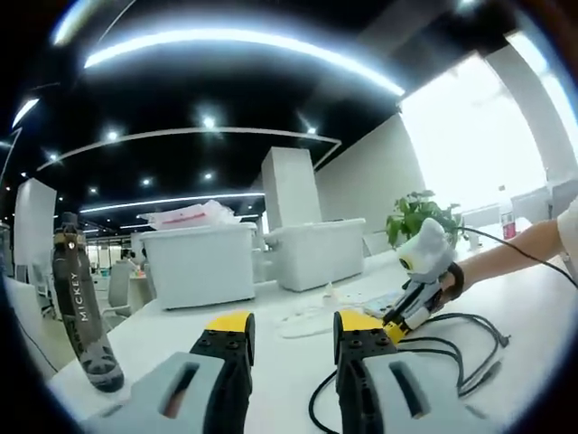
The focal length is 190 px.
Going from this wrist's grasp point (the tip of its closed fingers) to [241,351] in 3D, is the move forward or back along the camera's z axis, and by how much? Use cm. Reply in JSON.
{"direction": "back", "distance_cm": 6.1}

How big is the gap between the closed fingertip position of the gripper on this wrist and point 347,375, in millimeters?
77

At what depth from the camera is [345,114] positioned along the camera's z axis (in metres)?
2.777

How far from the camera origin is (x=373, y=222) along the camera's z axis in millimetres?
3129

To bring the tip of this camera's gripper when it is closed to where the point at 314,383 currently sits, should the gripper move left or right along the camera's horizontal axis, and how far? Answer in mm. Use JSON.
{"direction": "right", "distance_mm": 26}

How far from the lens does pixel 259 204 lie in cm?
555.8

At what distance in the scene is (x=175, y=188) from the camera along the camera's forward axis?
4.130 metres

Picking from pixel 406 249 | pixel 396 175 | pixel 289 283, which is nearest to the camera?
pixel 406 249

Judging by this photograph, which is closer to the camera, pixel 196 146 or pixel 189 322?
pixel 189 322

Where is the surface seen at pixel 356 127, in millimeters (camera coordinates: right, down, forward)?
(1128, -1725, 3105)

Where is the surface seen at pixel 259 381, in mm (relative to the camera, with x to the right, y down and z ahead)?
(-48, 213, 183)

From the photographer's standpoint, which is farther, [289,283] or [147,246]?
[289,283]

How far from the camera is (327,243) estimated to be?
723 mm

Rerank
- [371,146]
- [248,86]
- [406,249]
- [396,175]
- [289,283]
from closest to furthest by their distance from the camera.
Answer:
[406,249] → [289,283] → [248,86] → [396,175] → [371,146]

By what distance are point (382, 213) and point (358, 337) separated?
3197 millimetres

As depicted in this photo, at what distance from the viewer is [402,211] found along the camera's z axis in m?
0.830

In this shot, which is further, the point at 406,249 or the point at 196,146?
the point at 196,146

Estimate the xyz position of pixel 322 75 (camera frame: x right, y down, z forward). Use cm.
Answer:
(36.4, -191.8, 197.6)

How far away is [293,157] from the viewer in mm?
3319

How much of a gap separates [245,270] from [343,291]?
1.124 ft

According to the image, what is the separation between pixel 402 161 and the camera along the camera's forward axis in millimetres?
2453

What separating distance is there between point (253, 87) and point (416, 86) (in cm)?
237.1

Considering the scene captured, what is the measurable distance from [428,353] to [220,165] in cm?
426.2

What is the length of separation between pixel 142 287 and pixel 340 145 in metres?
4.155

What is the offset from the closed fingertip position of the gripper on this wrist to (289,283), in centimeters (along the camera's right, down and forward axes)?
(-2.1, 19.4, 58.7)

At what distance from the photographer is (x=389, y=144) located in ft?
8.651

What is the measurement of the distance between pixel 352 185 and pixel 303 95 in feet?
6.469
